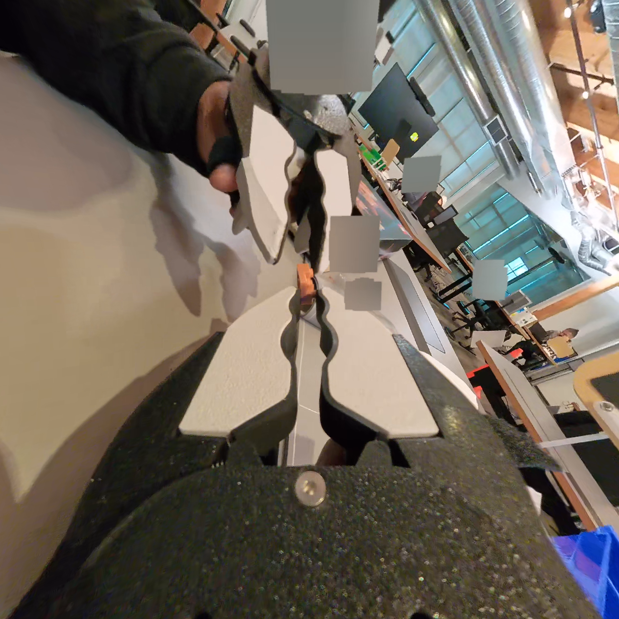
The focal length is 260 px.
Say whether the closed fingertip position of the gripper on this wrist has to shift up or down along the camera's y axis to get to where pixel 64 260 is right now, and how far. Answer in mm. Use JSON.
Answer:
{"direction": "up", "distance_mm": 19}

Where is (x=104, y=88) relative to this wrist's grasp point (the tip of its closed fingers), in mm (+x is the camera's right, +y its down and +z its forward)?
(-163, -166, 62)

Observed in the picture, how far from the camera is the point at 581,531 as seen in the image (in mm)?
1111

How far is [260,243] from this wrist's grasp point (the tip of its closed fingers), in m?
0.037

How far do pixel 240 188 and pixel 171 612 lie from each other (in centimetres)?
15.1

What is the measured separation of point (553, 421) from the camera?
5.418ft

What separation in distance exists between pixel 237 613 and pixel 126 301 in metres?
0.174

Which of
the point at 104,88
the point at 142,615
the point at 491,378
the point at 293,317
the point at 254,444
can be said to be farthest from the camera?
the point at 491,378

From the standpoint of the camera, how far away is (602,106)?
3.600 meters

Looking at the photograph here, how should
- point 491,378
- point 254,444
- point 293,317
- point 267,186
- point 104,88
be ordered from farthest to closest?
point 491,378, point 104,88, point 267,186, point 293,317, point 254,444

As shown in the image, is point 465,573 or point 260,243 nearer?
point 465,573

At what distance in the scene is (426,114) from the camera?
4.785m

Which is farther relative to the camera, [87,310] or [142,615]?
[87,310]

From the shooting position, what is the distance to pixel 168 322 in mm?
176

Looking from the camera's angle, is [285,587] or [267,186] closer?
[285,587]

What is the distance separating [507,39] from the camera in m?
3.600

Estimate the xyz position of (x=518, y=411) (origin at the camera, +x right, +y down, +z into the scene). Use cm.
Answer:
(104.6, 51.3, 130.1)

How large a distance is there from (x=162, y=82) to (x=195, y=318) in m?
0.183

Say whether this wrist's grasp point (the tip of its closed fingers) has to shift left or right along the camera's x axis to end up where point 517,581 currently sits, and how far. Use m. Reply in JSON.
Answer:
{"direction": "right", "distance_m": 0.032}

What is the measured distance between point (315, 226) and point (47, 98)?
25.5cm

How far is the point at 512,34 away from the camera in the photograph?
3502mm

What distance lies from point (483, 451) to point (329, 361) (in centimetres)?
4.6

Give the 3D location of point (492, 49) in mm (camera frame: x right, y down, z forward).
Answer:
(2758, -3918, 3908)

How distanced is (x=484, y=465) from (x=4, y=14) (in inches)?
15.38

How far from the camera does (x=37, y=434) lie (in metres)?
0.110

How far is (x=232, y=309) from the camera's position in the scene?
221mm

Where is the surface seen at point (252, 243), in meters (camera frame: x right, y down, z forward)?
(-0.065, -0.075, 0.295)
